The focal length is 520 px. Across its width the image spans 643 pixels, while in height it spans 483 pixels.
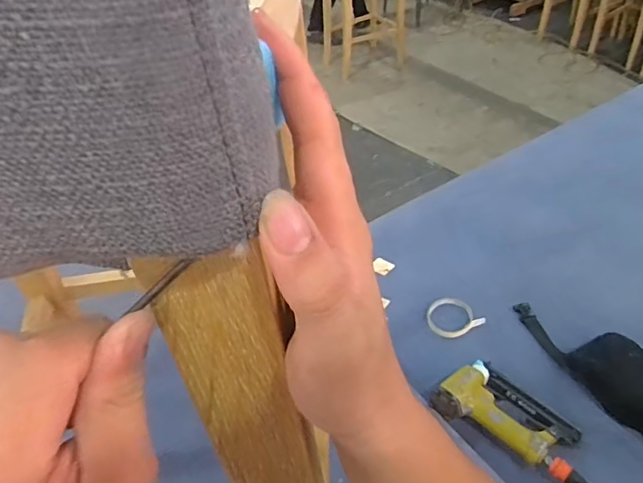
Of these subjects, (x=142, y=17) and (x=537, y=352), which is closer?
(x=142, y=17)

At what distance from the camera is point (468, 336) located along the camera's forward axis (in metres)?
0.927

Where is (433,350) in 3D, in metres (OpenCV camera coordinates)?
(0.204, 0.197, 0.930)

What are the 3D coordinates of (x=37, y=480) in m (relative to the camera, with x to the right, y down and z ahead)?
(-0.089, 0.075, 0.172)

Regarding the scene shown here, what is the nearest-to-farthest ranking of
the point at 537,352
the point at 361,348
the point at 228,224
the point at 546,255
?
the point at 228,224, the point at 361,348, the point at 537,352, the point at 546,255

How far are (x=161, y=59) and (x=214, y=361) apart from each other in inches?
5.14

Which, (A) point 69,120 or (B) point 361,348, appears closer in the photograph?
(A) point 69,120

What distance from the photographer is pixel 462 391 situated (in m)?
0.780

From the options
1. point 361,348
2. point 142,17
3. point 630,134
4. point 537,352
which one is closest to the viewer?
point 142,17

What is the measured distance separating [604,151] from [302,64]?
1499mm

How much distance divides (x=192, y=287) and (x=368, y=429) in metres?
0.097

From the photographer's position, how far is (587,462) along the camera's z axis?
74.6cm

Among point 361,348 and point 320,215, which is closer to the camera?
point 361,348

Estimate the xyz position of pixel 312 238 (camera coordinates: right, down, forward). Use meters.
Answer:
(-0.002, -0.001, 0.169)

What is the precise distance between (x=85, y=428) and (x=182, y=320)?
0.157 ft

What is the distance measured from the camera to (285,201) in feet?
0.538

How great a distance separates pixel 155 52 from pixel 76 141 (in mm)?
30

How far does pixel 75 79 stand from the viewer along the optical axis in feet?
0.399

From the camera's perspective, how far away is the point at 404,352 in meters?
0.939

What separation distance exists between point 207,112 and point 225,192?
25mm

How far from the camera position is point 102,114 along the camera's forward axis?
12.8 centimetres

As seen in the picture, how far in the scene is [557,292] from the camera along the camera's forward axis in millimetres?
1096

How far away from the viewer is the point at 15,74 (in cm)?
11.9
